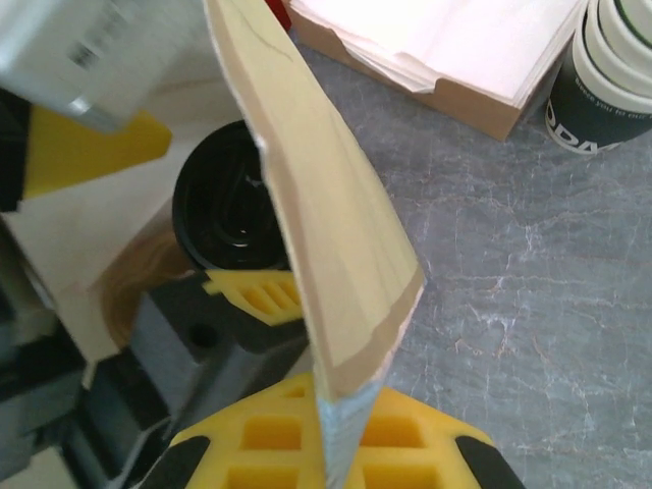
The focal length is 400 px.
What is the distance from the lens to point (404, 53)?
299 mm

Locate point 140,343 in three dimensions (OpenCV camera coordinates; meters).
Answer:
(-0.043, 0.023, 0.090)

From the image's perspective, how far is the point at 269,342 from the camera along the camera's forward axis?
91mm

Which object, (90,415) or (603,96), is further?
(603,96)

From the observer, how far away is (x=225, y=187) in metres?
0.196

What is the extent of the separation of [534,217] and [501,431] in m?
0.163

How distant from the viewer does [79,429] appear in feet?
0.319

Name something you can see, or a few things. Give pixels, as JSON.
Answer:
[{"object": "paper bag", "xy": [337, 234]}]

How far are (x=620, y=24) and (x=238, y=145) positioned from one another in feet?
0.598

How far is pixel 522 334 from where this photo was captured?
29.7 centimetres

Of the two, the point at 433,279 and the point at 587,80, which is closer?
the point at 587,80

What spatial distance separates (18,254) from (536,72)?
0.298 m

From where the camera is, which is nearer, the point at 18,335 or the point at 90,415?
the point at 18,335

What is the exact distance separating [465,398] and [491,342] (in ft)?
0.154

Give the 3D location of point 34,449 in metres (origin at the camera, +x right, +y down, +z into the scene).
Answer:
(-0.072, 0.050, 0.096)

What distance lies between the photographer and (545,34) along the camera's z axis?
27.2 cm

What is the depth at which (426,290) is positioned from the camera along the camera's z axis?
1.040ft

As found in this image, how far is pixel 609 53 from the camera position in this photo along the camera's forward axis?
0.626 ft
